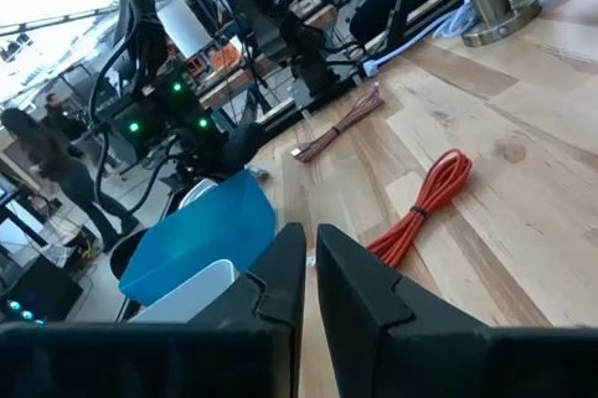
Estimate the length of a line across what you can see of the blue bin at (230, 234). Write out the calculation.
Actual span ≈ 20.0 cm
Edge pixels: (125, 295), (269, 203)
Span in pixels = √((269 − 125)² + (295 − 203)²) = 171 px
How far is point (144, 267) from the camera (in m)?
0.523
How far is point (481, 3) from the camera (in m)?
0.529
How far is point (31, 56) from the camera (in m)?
4.583
